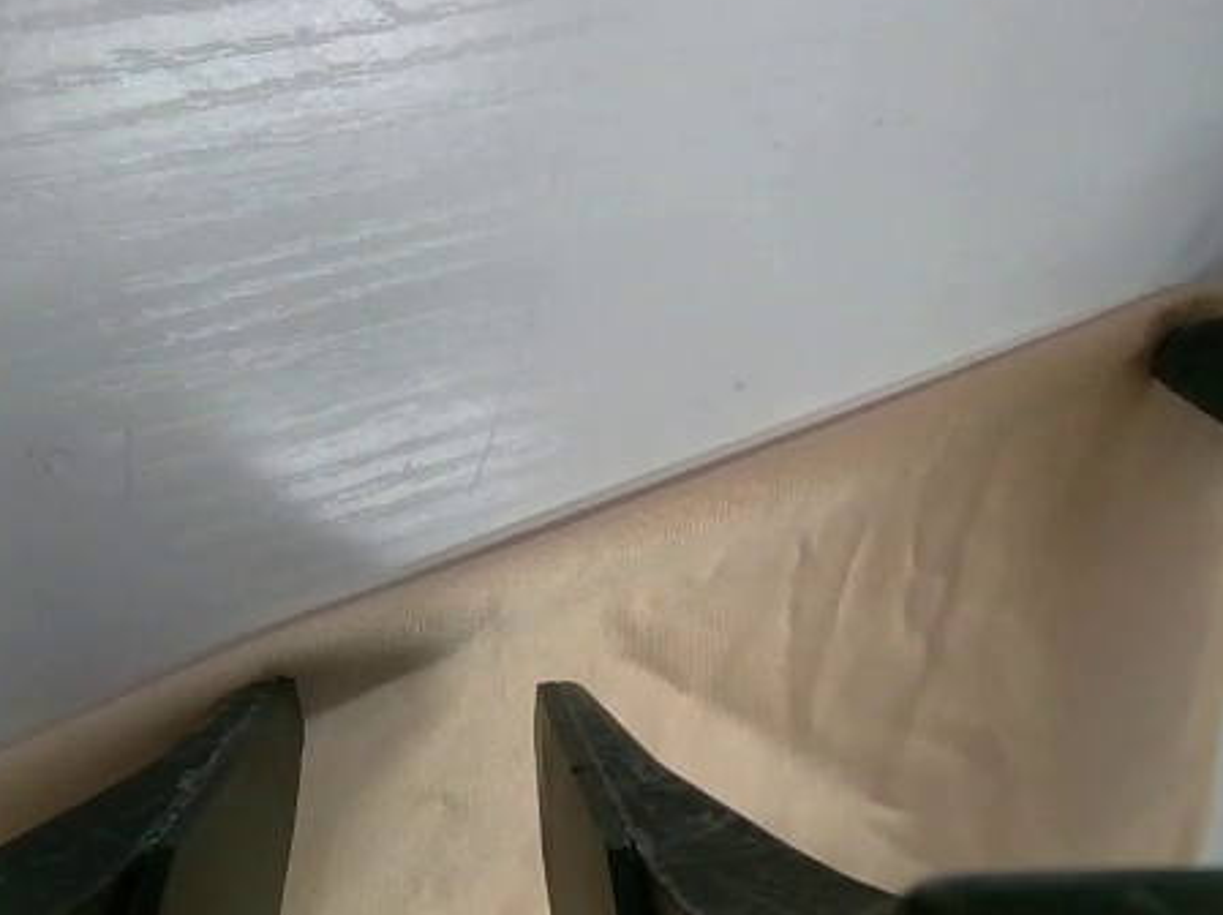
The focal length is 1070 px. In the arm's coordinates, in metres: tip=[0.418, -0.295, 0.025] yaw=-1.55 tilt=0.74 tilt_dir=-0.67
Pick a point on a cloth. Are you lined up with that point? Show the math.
Cloth: pixel (932, 627)
Where the gripper would land if lowered vertically: (378, 670)
Error right in the image ~ 0.131 m
Error up in the image ~ -0.021 m, after correcting for the viewing angle (in raw pixels, the point is above the landing spot)
Image right, in the arm's axes = (cos(yaw), sin(yaw)) = (cos(-1.55), sin(-1.55)) = (0.021, -1.000)
Image up, in the arm's axes = (-sin(yaw), cos(yaw)) = (1.000, 0.021)
Move = error right * image right + error up * image up = 0.131 * (0.021, -1.000) + (-0.021) * (1.000, 0.021) = (-0.018, -0.131) m
Target = tip + move = (0.418, -0.295) + (-0.018, -0.131) = (0.400, -0.426) m
Length of the move = sqrt((-0.018)**2 + (-0.131)**2) = 0.132 m
Lined up (within 0.02 m)? 0.132 >= 0.02, so no
